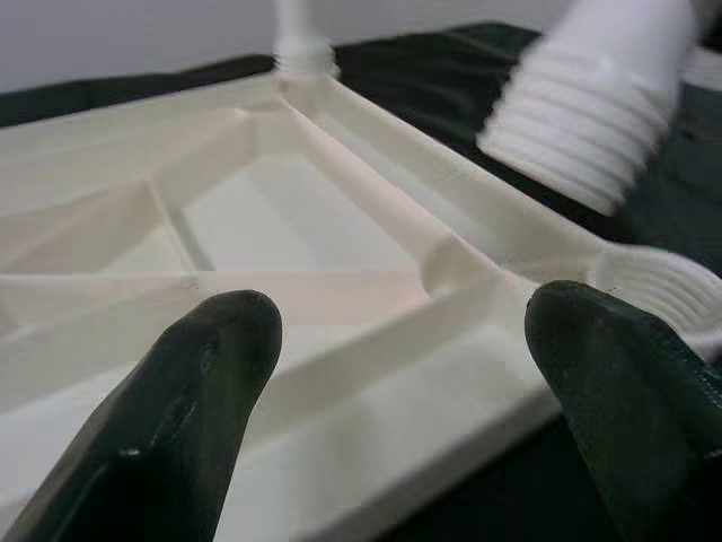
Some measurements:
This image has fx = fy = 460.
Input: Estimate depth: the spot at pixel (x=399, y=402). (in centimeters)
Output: 16.3 cm.
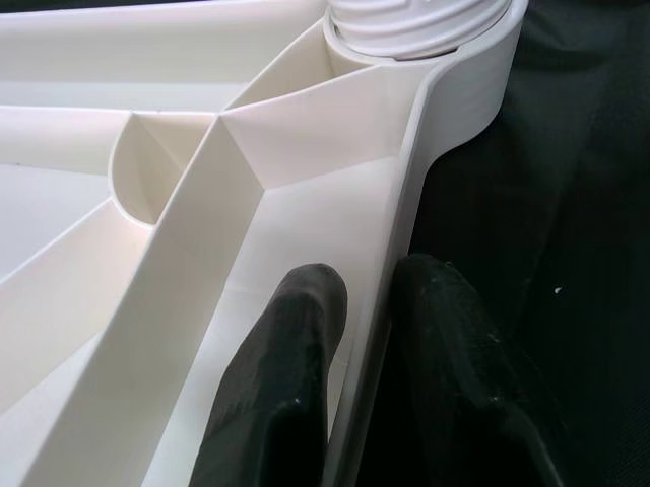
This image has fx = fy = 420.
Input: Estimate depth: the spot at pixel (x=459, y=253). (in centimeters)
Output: 12.1 cm.
